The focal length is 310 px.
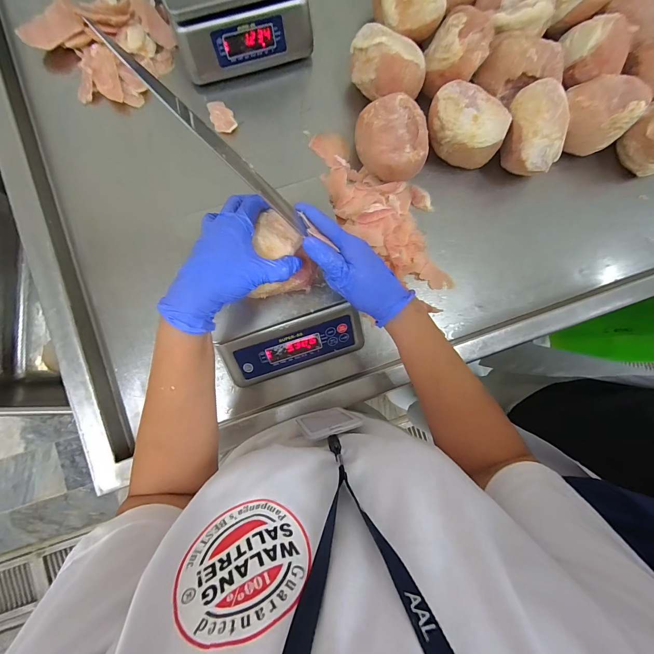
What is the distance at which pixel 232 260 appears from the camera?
0.973 feet

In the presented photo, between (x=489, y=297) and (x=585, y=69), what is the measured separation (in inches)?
17.87

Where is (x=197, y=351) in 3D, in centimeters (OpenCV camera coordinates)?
(-12.5, 2.4, 30.0)

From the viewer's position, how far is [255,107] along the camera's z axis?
58.4cm

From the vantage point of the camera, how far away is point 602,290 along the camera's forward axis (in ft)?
1.823

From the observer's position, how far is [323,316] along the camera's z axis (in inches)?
18.60

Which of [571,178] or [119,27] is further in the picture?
[571,178]

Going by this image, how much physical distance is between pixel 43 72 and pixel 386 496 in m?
0.860

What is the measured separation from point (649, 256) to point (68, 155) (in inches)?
43.46

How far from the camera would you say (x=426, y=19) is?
55.1 cm

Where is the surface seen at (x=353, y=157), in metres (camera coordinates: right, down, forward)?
(0.049, -0.318, 0.584)

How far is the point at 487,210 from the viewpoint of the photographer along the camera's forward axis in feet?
1.979

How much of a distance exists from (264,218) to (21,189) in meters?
0.430

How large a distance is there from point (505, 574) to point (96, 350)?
1.908 feet

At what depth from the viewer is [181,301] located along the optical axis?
0.277 metres

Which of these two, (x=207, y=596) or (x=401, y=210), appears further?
(x=401, y=210)

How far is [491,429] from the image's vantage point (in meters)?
0.316

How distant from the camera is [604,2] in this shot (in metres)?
0.582

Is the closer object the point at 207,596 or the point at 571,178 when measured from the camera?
the point at 207,596

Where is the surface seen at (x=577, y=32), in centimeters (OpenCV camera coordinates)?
(45.7, -53.6, 56.8)

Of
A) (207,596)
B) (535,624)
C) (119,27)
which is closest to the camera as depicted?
(535,624)

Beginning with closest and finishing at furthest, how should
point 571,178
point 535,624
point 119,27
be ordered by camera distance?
point 535,624
point 119,27
point 571,178

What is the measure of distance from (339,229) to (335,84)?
1.442 feet
